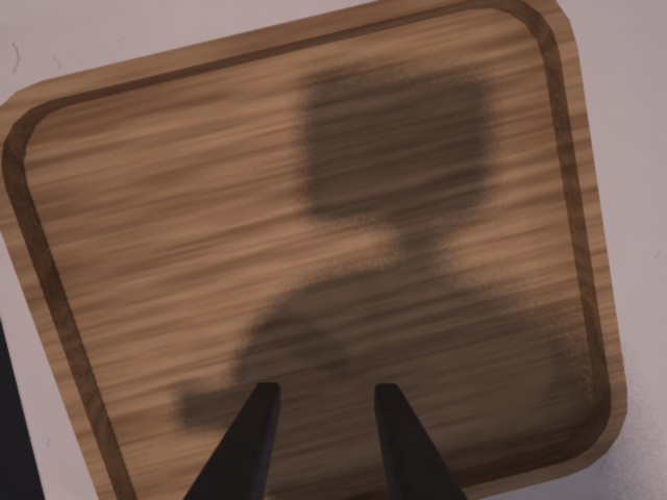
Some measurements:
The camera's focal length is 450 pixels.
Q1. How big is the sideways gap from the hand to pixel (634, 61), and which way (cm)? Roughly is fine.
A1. 9 centimeters to the right

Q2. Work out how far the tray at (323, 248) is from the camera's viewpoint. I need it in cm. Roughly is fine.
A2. 13 centimeters

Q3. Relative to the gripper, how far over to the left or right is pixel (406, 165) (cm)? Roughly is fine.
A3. 2 centimeters to the right

